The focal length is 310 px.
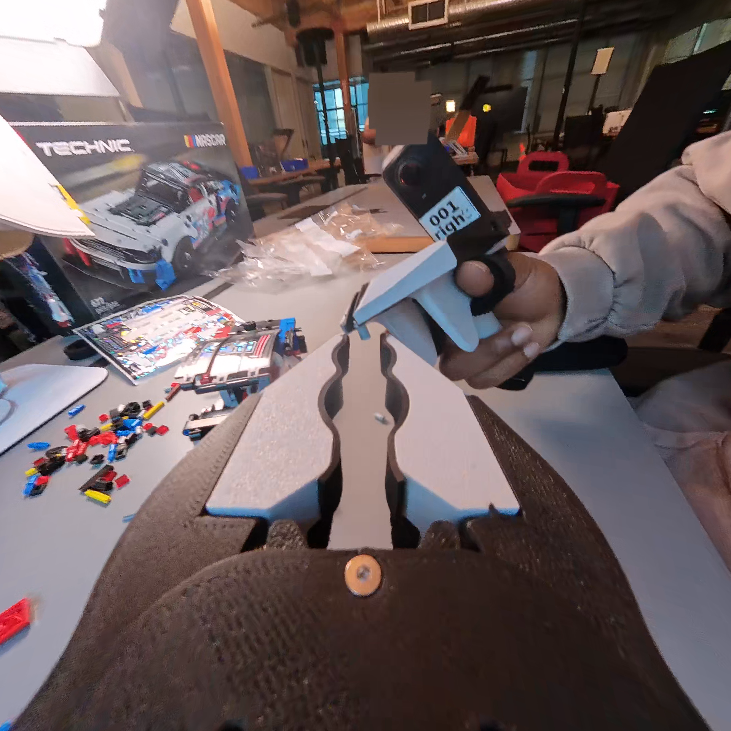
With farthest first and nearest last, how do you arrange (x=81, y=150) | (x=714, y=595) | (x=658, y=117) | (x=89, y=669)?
(x=658, y=117) → (x=81, y=150) → (x=714, y=595) → (x=89, y=669)

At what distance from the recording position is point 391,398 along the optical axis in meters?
0.107

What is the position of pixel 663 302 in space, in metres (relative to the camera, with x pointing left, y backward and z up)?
(-0.227, -0.234, 0.048)

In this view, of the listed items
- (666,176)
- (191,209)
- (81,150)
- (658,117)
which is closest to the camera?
(666,176)

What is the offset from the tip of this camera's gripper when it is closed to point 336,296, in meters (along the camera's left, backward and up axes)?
(0.049, -0.365, 0.102)

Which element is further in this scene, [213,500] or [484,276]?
[484,276]

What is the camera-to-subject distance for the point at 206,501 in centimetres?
6.5

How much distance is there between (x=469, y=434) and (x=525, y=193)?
109.4 cm

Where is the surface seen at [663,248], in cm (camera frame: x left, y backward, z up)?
(-22.2, -22.9, 8.7)

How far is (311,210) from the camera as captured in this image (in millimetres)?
1083

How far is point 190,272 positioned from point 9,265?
0.776 feet

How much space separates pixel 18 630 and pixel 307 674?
0.819 ft

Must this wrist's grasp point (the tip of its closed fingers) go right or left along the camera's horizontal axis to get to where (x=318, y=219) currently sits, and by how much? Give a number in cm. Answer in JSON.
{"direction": "left", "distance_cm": 10.8}

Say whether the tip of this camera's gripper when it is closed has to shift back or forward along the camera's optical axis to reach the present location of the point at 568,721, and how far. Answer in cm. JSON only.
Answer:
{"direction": "back", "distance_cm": 11.5}

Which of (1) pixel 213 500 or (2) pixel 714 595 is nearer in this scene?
(1) pixel 213 500

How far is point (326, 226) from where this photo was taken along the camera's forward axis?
0.678 meters

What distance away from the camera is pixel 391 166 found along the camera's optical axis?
0.229 meters

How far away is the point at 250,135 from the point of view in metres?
4.971

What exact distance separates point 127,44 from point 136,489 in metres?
0.688

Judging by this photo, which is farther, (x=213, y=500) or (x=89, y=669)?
(x=213, y=500)

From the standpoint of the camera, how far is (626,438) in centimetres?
23.8

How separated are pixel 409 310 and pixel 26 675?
27.7 centimetres

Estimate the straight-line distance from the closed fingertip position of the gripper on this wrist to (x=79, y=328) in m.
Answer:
0.515

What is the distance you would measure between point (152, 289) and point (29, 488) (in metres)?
0.398

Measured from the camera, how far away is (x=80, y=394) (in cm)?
34.4

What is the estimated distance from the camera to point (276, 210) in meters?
2.718

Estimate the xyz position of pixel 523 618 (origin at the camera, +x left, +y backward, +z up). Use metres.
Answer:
(-0.023, -0.045, -0.038)
